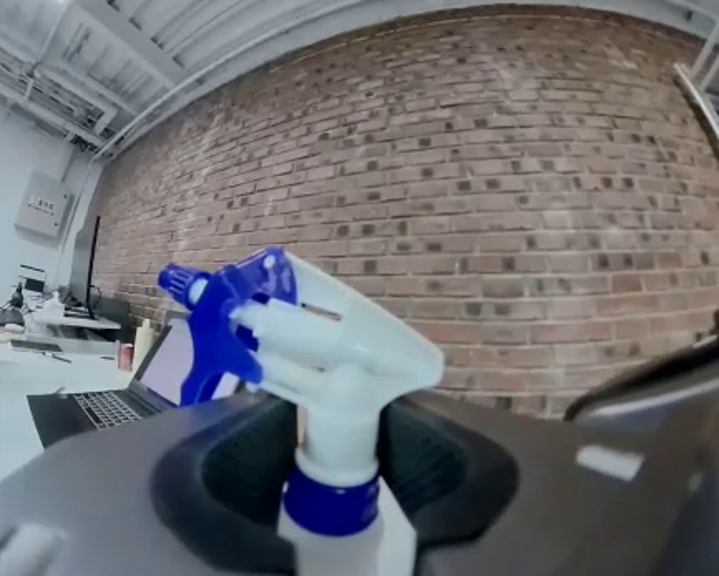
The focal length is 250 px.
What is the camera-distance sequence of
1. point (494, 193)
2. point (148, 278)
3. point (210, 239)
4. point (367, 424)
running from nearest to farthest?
point (367, 424) → point (494, 193) → point (210, 239) → point (148, 278)

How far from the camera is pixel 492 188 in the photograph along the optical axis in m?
0.656

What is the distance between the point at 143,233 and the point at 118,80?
165.5cm

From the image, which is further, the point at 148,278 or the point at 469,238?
the point at 148,278

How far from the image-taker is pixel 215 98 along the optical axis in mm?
1184

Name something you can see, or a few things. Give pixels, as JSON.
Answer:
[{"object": "spray bottle", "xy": [324, 356]}]

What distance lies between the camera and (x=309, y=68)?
96.3 cm

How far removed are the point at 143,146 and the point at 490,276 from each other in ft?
8.185

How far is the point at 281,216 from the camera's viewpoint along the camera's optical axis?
83.9 cm

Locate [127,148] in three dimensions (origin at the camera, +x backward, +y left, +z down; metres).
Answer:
(-1.559, 2.198, -1.313)

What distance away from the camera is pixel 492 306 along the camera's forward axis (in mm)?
614

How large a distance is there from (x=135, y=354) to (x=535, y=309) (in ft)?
3.823

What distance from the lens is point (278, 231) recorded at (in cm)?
83.2

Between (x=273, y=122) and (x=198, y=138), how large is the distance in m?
0.592

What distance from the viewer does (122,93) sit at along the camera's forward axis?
125.1 cm

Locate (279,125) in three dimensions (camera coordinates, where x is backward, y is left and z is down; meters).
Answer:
(-0.938, 0.340, -0.725)

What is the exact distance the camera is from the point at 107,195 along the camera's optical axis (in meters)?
1.484

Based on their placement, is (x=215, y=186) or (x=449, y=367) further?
(x=215, y=186)
